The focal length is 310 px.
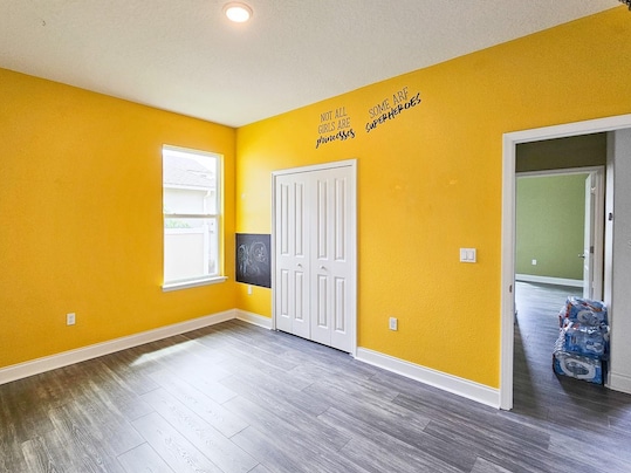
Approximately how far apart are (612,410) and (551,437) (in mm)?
765

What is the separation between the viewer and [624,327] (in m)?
2.77

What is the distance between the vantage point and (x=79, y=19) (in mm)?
2040

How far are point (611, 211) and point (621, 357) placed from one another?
1.27m

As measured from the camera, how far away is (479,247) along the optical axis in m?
2.62

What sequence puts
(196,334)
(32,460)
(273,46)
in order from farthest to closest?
(196,334), (273,46), (32,460)

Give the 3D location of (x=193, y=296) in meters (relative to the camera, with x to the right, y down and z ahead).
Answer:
(-1.70, 0.84, 4.12)

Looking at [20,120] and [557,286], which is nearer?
[20,120]

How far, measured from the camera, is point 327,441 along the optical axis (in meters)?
2.03

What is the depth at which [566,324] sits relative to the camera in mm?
3195

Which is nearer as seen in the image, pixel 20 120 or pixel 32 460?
pixel 32 460

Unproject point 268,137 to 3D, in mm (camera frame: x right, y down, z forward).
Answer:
(-657, -1337, 4172)

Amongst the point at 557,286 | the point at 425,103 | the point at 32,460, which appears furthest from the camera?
the point at 557,286

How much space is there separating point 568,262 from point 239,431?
8178 mm

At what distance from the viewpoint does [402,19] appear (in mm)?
2180

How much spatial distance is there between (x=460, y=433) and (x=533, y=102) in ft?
8.04

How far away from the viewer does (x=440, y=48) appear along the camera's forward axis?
256 cm

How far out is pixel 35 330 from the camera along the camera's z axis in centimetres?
281

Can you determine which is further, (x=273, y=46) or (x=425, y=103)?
(x=425, y=103)

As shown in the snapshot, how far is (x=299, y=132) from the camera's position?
383cm

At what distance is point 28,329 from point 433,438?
3.66 meters

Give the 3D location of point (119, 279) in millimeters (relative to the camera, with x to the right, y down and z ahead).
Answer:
(-2282, 500, 3412)

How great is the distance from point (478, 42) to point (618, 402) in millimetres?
3070
